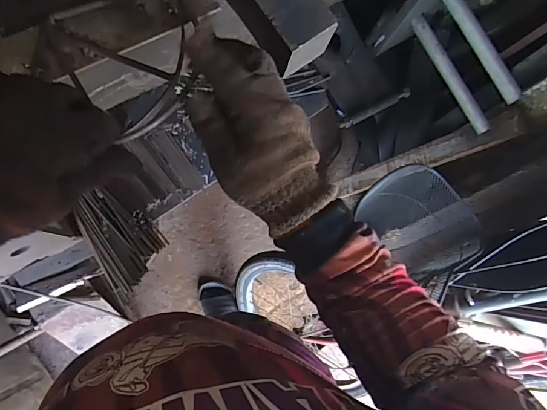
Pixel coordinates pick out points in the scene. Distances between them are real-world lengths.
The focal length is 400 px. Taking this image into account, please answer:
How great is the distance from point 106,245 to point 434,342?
726 millimetres

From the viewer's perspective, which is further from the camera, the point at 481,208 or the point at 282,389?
the point at 481,208

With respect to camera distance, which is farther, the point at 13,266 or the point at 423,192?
the point at 423,192

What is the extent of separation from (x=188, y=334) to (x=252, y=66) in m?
0.23

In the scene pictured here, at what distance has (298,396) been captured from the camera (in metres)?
0.25

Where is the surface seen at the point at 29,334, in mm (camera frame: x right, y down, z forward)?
(-595, 317, 953)

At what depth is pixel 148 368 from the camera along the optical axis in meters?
0.29

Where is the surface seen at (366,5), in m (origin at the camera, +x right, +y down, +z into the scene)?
(0.218, -0.467, 0.974)

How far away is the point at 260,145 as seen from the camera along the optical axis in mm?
307

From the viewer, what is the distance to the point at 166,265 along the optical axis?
4.149 feet

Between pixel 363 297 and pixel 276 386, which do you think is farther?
pixel 363 297

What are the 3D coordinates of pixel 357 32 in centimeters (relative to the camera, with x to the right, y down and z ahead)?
(20.5, -41.8, 100.6)

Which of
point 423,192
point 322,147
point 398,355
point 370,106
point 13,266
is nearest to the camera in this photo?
point 398,355

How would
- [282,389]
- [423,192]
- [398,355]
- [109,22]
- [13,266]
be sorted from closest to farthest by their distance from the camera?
[282,389], [398,355], [109,22], [13,266], [423,192]

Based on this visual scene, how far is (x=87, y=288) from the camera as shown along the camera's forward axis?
3.241 feet

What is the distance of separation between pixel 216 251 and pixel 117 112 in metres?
0.58

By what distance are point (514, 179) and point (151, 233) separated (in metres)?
0.79

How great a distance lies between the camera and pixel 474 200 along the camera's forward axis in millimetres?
953

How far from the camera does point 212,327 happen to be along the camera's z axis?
36.2cm

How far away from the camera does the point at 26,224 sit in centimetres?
24.3

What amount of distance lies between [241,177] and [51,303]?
874 millimetres

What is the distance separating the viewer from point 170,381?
27.1cm

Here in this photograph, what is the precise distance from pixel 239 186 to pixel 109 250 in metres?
0.63
